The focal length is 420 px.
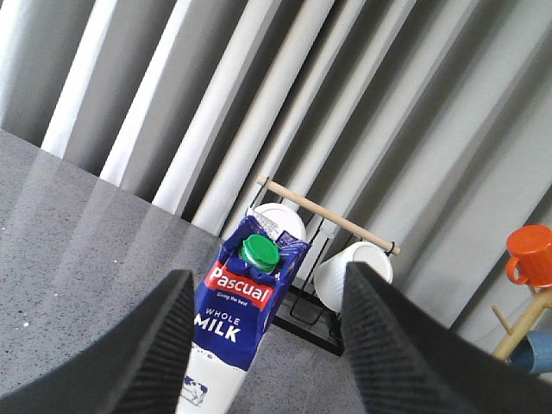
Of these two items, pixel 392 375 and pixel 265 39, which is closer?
pixel 392 375

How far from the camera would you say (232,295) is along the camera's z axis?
0.322 m

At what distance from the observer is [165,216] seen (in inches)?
30.75

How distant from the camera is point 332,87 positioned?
756mm

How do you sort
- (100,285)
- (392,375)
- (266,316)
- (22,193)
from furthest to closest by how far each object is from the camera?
(22,193) > (100,285) > (266,316) > (392,375)

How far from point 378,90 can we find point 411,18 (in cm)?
12.7

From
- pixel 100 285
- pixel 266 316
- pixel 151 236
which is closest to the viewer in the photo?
pixel 266 316

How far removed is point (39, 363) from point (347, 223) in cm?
43.6

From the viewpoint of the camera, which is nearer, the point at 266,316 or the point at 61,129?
the point at 266,316

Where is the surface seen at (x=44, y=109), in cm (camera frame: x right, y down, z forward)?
(-44.6, -15.0, 82.0)

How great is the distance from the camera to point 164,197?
0.811 metres

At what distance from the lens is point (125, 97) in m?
0.805

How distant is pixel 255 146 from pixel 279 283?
49.2 centimetres

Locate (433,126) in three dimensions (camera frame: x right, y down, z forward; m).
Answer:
(0.283, -0.111, 0.766)

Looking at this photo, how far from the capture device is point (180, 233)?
751 millimetres

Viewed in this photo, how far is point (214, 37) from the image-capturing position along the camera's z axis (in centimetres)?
78.2

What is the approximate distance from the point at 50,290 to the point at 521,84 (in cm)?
78.4

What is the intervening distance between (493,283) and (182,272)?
0.900 metres

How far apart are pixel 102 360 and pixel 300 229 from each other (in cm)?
51.0

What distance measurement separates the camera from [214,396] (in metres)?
0.331

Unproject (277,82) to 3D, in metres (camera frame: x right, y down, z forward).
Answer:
(0.002, -0.186, 0.747)

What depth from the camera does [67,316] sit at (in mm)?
441
